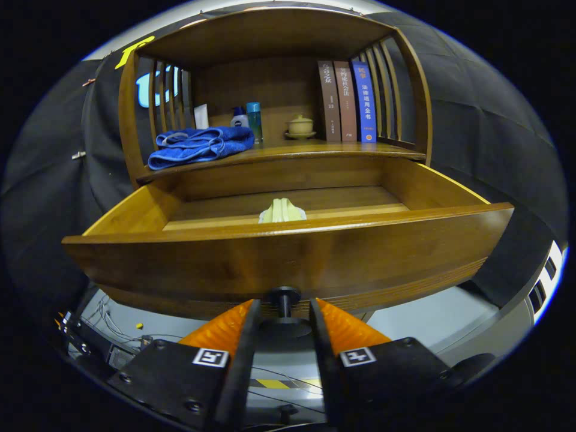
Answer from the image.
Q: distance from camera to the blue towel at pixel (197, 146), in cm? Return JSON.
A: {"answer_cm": 29.8}
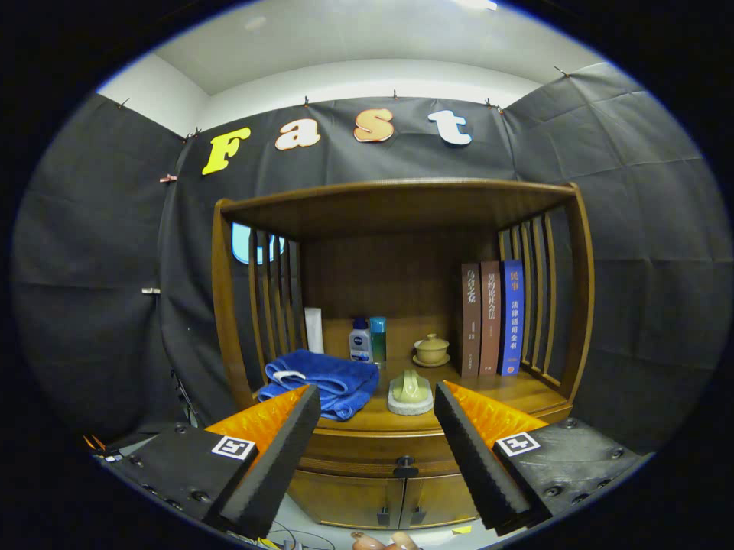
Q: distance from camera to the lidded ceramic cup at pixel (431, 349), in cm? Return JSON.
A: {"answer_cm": 51.7}
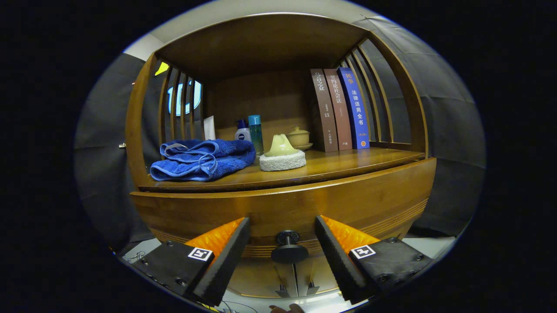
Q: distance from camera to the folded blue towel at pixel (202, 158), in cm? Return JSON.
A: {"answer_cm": 18.5}
